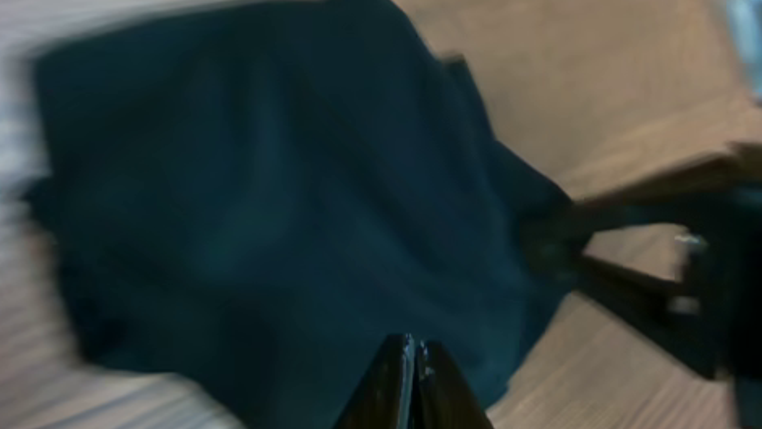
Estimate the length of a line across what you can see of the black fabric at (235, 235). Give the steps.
True size ≈ 22.5 cm
Endpoints: (61, 287), (512, 153)
Apparent size = √((512 − 61)² + (287 − 153)²) = 470 px
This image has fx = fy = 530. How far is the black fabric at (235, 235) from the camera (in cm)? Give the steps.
Distance = focal length × true size / apparent size = 530 × 22.5 / 470 = 25.4 cm
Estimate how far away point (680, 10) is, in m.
0.430
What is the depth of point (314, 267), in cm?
24.2
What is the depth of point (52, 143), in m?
0.200
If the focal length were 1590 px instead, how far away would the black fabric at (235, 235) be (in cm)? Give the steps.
Distance = focal length × true size / apparent size = 1590 × 22.5 / 470 = 76.1 cm
